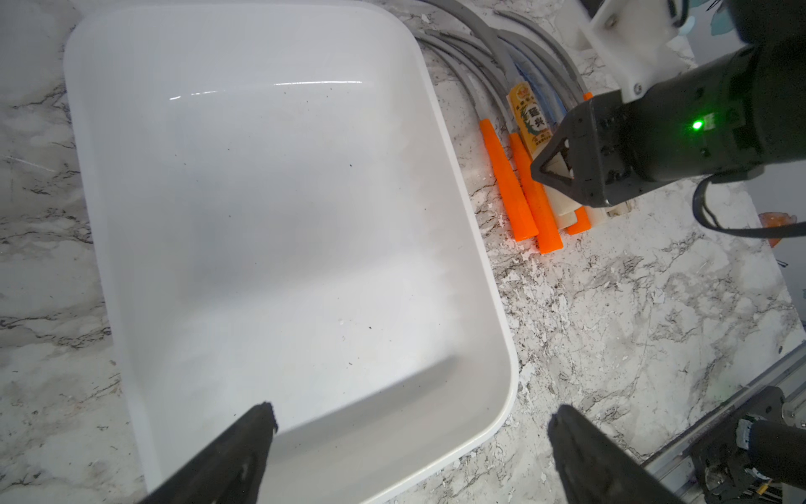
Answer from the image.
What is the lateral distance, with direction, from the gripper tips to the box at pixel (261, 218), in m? left by 0.13
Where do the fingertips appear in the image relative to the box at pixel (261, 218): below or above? below
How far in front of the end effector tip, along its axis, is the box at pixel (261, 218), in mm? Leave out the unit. 180
